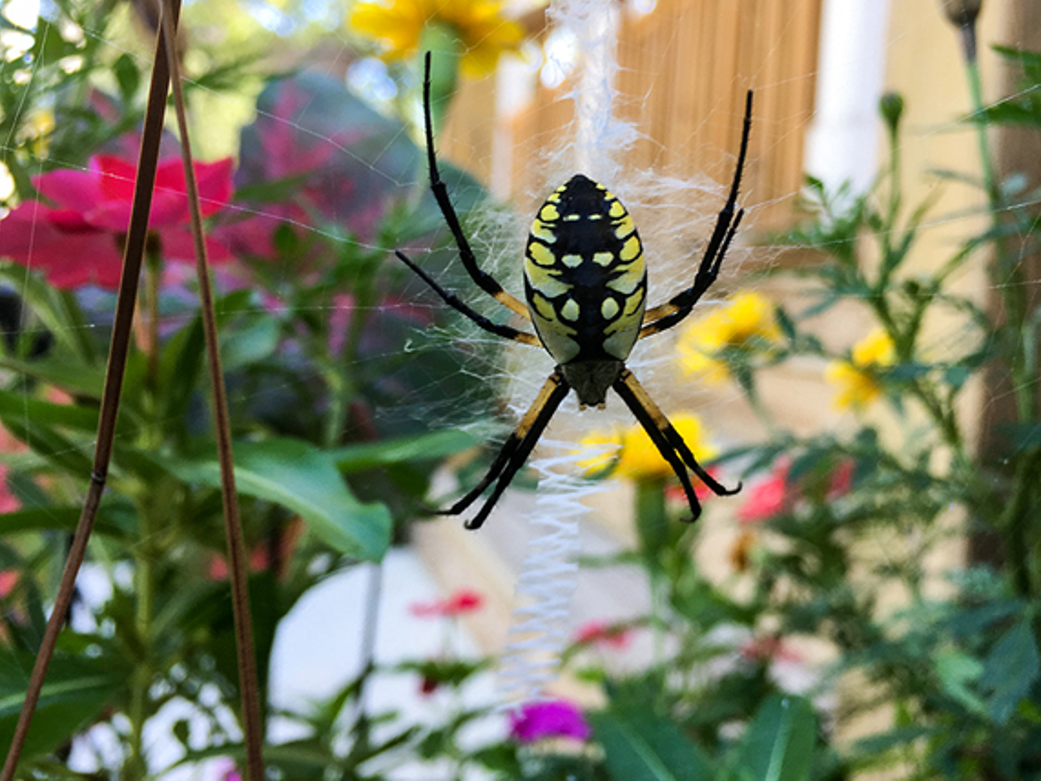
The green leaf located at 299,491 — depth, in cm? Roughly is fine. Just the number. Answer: 26
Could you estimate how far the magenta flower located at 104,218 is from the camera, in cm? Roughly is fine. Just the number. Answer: 26
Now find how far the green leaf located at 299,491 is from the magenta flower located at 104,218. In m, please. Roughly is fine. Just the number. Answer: 0.08
